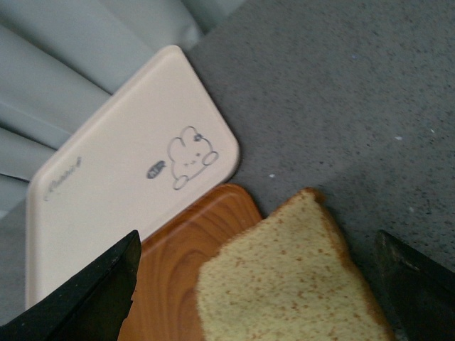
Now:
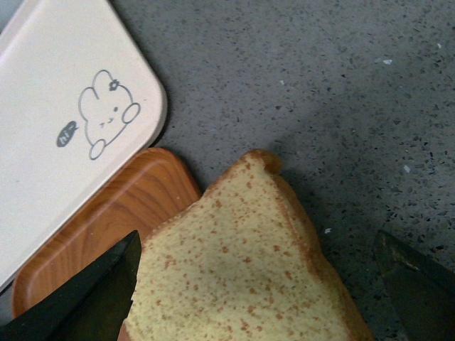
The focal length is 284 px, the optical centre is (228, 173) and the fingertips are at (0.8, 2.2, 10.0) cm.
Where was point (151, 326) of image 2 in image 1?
[219, 310]
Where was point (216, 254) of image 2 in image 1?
[276, 255]
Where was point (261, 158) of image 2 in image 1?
[313, 193]
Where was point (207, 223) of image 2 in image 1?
[271, 234]
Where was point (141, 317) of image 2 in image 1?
[212, 303]
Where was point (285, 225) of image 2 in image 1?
[327, 235]
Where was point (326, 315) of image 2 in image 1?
[353, 294]
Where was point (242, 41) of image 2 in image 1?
[297, 116]
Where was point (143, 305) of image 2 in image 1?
[214, 295]
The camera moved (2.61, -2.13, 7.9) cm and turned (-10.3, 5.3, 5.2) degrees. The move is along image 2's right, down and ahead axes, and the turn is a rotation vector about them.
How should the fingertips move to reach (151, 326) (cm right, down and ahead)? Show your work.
Match in image 1: (219, 310)
Lens distortion: small
Corrected for the turn = (219, 310) rotated by (10.3, -5.3, -5.2) degrees = (204, 253)
Disparity in y = 253 − 326 = -73 px
Pixels from centre = 253 − 173 = 80 px
Depth = (focal length × move down − pixels from centre × move ahead) / disparity = (284 × (-2.13) − 80 × 7.9) / (-73) = (-604.92 − 632) / (-73) = -1236.92 / (-73) = 16.9 cm
Right of the camera = (x − centre x) × depth / focal length = (151 − 228) × 16.9 / 284 = -4.6 cm
Down from the camera = (y − centre y) × depth / focal length = (326 − 173) × 16.9 / 284 = 9.1 cm
Offset = (right, down, depth) − fingertips = (-4.6, 9.1, 16.9) − (0.8, 2.2, 10.0) = (-5.4, 6.9, 6.9) cm
If I closed now, would that point be between the fingertips? no
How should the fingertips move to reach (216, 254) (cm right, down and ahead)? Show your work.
Match in image 1: (276, 255)
Lens distortion: small
Corrected for the turn = (276, 255) rotated by (10.3, -5.3, -5.2) degrees = (253, 198)
Disparity in y = 198 − 254 = -56 px
Pixels from centre = 198 − 173 = 25 px
Depth = (focal length × move down − pixels from centre × move ahead) / disparity = (284 × (-2.13) − 25 × 7.9) / (-56) = (-604.92 − 197.5) / (-56) = -802.42 / (-56) = 14.3 cm
Right of the camera = (x − centre x) × depth / focal length = (216 − 228) × 14.3 / 284 = -0.6 cm
Down from the camera = (y − centre y) × depth / focal length = (254 − 173) × 14.3 / 284 = 4.1 cm
Offset = (right, down, depth) − fingertips = (-0.6, 4.1, 14.3) − (0.8, 2.2, 10.0) = (-1.4, 1.9, 4.3) cm
If I closed now, would that point be between the fingertips? no
